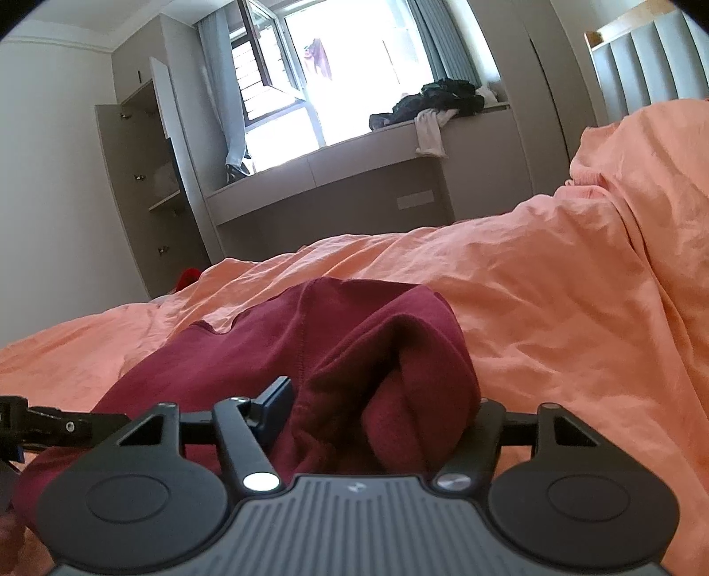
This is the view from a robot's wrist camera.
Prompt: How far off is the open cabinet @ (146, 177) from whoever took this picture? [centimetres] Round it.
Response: That's 184 centimetres.

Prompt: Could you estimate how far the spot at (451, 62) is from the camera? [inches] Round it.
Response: Close to 65 inches.

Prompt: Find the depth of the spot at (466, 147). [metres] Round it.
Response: 1.48 metres.

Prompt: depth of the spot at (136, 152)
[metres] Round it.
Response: That's 1.75 metres.

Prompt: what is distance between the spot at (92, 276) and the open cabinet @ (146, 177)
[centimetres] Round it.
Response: Around 87 centimetres, point to point.

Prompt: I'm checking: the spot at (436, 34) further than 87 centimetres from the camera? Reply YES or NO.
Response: YES

